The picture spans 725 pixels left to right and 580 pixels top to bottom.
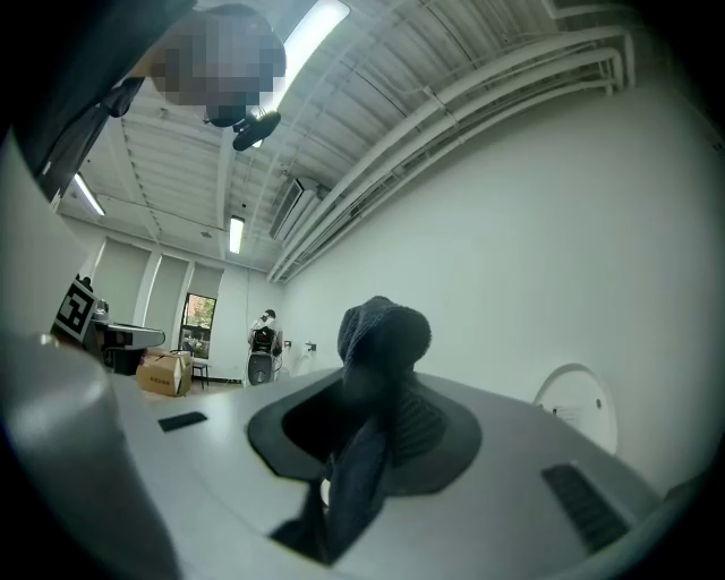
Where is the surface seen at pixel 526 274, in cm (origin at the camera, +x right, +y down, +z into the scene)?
(79.8, -5.7, 67.1)

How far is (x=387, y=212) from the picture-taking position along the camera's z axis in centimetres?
162.1

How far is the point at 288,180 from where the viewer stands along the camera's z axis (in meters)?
1.688

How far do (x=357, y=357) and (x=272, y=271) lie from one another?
3773 mm

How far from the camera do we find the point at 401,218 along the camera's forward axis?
146.3 cm

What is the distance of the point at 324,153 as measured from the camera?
1.429 meters

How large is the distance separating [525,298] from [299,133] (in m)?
2.099

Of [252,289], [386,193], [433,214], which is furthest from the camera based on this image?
[252,289]

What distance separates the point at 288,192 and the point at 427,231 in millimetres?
1582

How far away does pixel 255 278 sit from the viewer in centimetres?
362.7

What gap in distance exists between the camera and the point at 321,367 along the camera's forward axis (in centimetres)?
192.1

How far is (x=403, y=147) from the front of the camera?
1065 millimetres

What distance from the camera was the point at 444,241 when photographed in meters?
1.085

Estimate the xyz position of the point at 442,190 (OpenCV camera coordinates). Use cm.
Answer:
(59.0, -74.8, 117.5)

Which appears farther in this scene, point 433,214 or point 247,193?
point 247,193

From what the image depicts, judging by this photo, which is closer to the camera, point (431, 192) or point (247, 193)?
point (431, 192)

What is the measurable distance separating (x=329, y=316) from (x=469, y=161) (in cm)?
208.7
